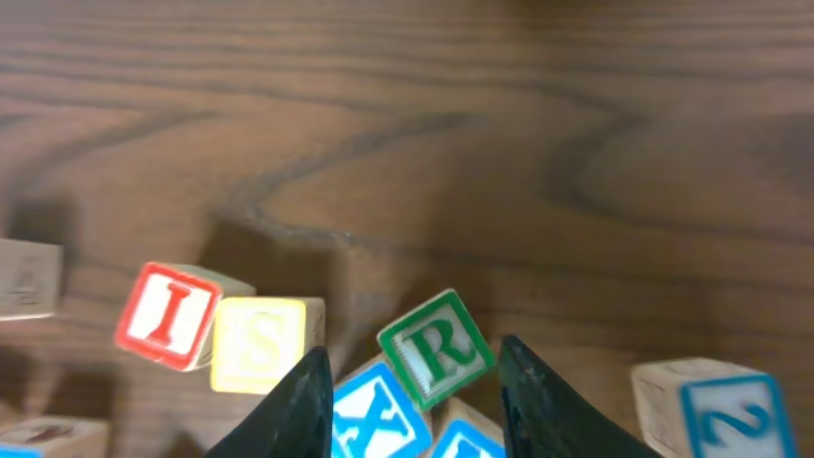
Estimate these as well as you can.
(1) If a cursor that belongs on the pale numbered cube at (x=710, y=407) sat on the yellow-faced cube at (x=270, y=328) instead, which way would it be off, right or left?
Solution: left
(2) If the robot shifts sideways to the camera's right, does it go toward or away from the pale numbered cube at (x=710, y=407)?
Solution: toward
(3) If a gradient fades the image to black at its top edge, which of the yellow-faced cube at (x=270, y=328) or the pale numbered cube at (x=710, y=407) would be dimmed more?
Solution: the yellow-faced cube
